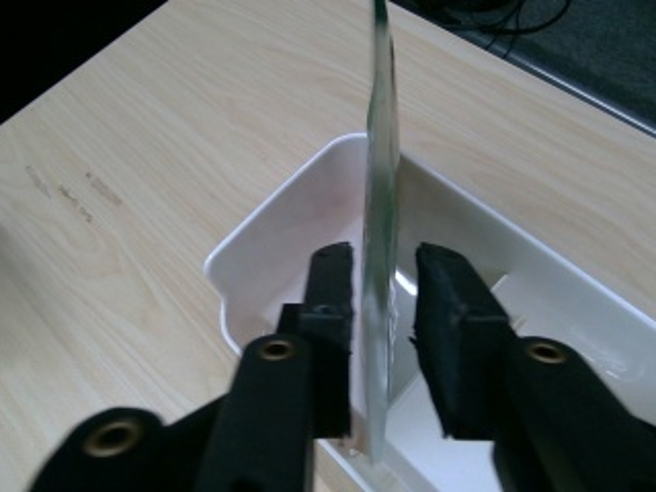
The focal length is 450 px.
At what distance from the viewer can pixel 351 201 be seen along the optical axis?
0.31 metres

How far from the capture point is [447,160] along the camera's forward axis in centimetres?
35.0

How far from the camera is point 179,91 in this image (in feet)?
1.37

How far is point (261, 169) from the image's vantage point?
370 millimetres

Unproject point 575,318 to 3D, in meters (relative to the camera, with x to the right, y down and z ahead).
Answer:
(0.133, 0.039, 0.234)

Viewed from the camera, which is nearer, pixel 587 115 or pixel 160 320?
pixel 160 320

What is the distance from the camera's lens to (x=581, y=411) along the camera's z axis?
55 millimetres

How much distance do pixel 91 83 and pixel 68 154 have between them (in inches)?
3.31

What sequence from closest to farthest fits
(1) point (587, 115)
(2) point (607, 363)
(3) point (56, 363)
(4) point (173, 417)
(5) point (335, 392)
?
(5) point (335, 392) < (2) point (607, 363) < (4) point (173, 417) < (3) point (56, 363) < (1) point (587, 115)

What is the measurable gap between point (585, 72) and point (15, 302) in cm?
135.5

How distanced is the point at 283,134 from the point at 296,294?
0.15 m

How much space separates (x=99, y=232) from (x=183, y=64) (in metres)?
0.18

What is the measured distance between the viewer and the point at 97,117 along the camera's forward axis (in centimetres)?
41.7

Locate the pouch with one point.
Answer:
(378, 193)

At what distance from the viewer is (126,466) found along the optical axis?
0.05 metres

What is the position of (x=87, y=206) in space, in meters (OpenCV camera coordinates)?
(-0.202, -0.033, 0.377)

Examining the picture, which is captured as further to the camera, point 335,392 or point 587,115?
point 587,115

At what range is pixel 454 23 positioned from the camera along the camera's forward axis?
132.2 centimetres
